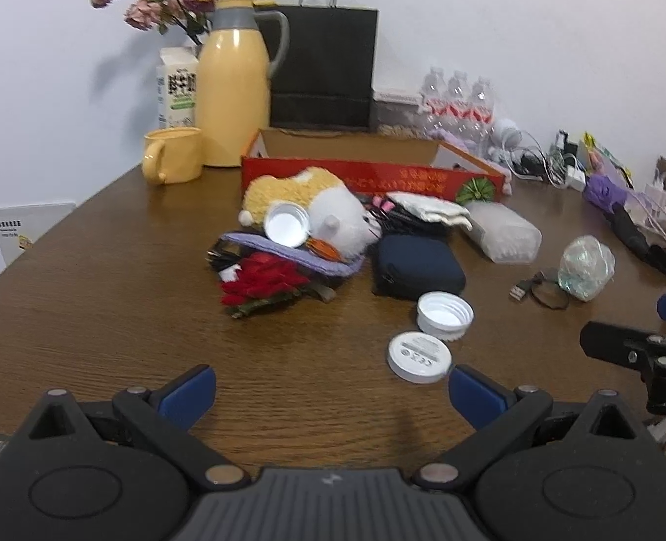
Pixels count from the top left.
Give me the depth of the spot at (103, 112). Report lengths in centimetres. 76.5 centimetres, roughly.
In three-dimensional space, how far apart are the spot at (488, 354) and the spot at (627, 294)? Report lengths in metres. Straight line: 0.266 metres.
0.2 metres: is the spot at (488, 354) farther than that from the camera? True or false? True
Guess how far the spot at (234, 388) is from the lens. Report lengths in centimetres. I'd say 20.0 centimetres.
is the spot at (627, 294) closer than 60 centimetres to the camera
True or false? True
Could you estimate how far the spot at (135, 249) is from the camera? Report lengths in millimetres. 335 millimetres.
